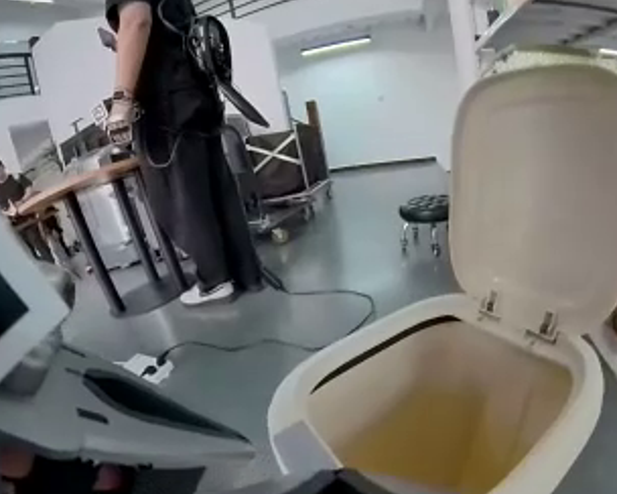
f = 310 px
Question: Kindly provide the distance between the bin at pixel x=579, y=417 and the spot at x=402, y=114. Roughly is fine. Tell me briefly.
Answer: Just about 5.6 meters.

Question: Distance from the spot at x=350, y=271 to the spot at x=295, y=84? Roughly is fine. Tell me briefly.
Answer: That's roughly 4.9 meters.

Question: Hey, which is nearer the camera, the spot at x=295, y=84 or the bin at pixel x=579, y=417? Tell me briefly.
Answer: The bin at pixel x=579, y=417 is nearer the lens.

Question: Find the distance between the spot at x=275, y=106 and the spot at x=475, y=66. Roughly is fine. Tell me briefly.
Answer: Approximately 2.0 meters.

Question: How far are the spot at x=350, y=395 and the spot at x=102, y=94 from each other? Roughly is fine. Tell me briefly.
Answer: That's roughly 4.8 meters.

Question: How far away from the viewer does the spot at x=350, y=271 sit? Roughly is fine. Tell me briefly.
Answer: It's about 1.4 meters away.

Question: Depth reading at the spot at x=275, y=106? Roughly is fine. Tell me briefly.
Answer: Roughly 3.2 meters.

